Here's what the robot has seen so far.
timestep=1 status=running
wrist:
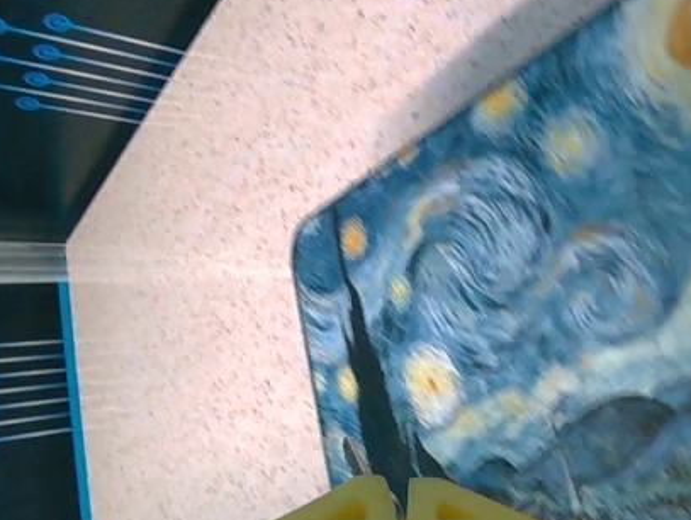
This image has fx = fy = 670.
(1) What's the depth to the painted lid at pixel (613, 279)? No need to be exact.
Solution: 0.14 metres
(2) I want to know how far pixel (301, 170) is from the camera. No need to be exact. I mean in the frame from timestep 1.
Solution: 0.39 metres
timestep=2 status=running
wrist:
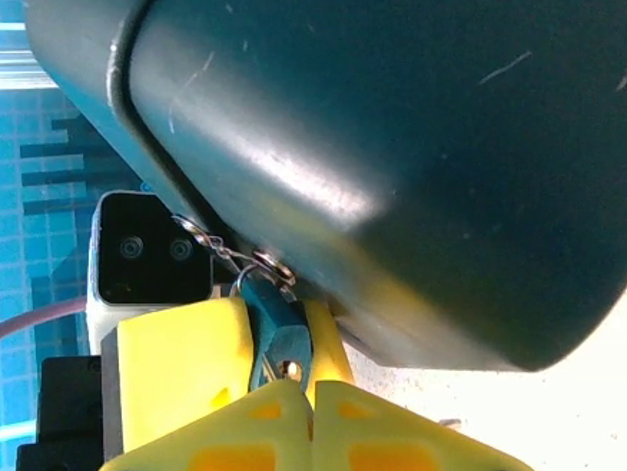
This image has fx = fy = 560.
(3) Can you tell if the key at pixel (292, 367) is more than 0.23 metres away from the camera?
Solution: no
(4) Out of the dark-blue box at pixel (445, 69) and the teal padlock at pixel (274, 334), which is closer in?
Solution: the dark-blue box
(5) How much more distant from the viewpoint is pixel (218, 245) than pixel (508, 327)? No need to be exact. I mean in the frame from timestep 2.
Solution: 0.07 metres
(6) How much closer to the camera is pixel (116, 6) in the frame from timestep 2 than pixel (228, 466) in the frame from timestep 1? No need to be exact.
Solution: 0.40 metres
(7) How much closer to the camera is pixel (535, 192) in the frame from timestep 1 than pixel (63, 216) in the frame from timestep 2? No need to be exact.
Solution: 0.64 metres
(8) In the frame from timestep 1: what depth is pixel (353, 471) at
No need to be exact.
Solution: 0.21 metres
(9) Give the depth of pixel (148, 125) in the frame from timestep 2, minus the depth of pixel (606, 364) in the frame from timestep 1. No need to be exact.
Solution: -0.07 metres
